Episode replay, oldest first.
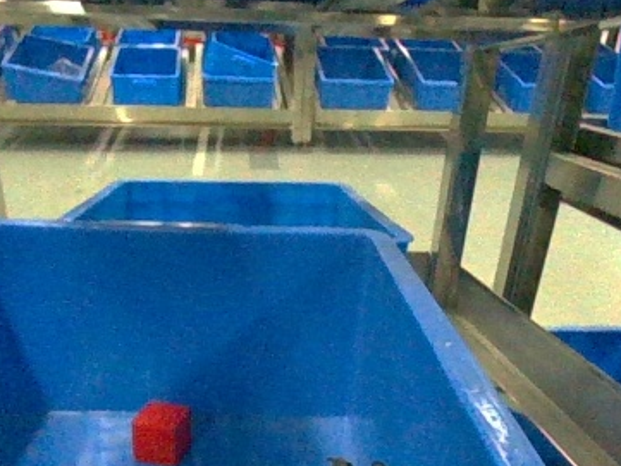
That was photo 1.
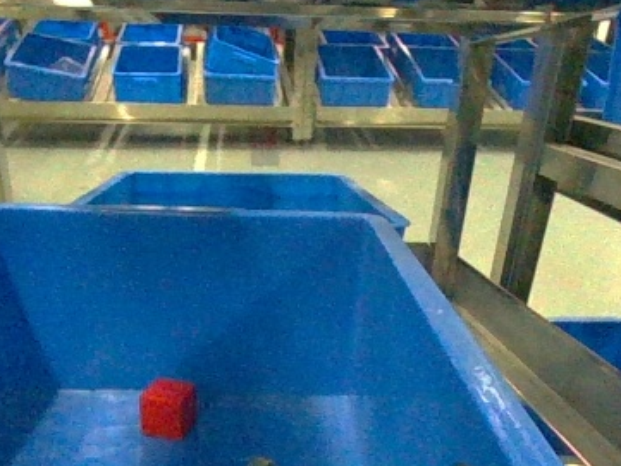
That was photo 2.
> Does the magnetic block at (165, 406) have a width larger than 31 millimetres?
Yes.
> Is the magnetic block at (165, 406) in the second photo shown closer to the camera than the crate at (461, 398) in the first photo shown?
No.
